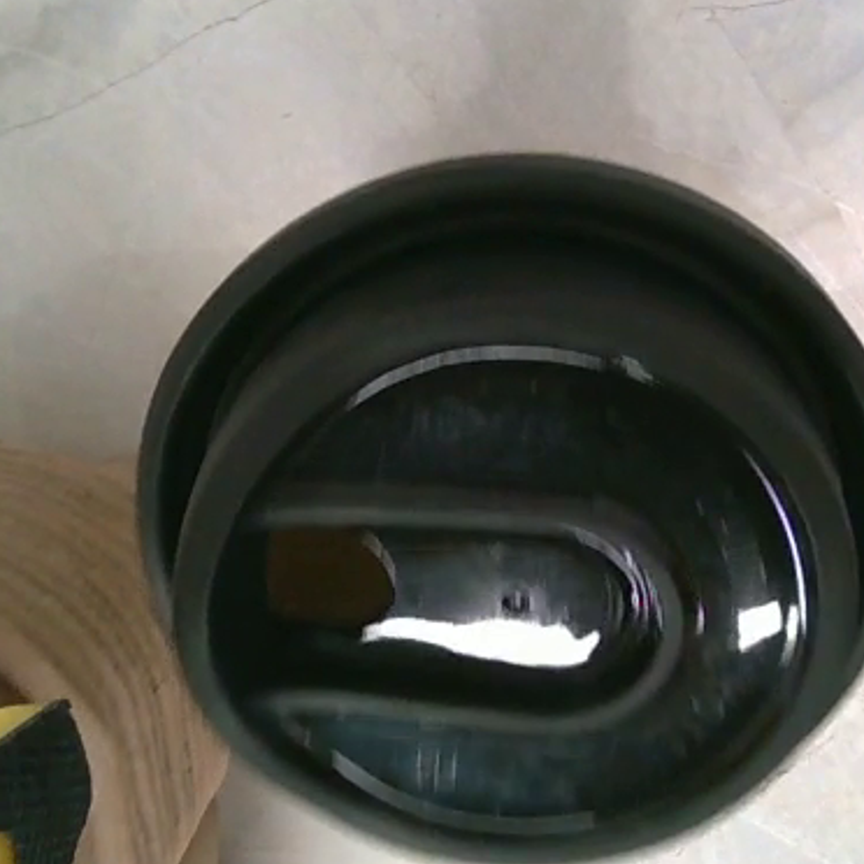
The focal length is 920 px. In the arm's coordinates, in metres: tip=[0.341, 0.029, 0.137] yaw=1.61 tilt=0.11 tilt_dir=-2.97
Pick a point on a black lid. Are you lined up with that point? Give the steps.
Black lid: pixel (523, 519)
Going straight down, the gripper lands at: (531, 699)
Gap right in the image ≈ -0.001 m
Gap up in the image ≈ 0.023 m
Image right, in the arm's axes = (cos(yaw), sin(yaw)) = (cos(1.61), sin(1.61)) = (-0.039, 0.999)
Image up, in the arm's axes = (-sin(yaw), cos(yaw)) = (-0.999, -0.039)
Move = gap right × image right + gap up × image up = -0.001 × (-0.039, 0.999) + 0.023 × (-0.999, -0.039) = (-0.023, -0.002) m
Goal = tip + move = (0.341, 0.029) + (-0.023, -0.002) = (0.318, 0.027) m
Distance to move = √((-0.023)² + (-0.002)²) = 0.023 m
Lined up (within 0.02 m)? 0.023 ≥ 0.02, so no
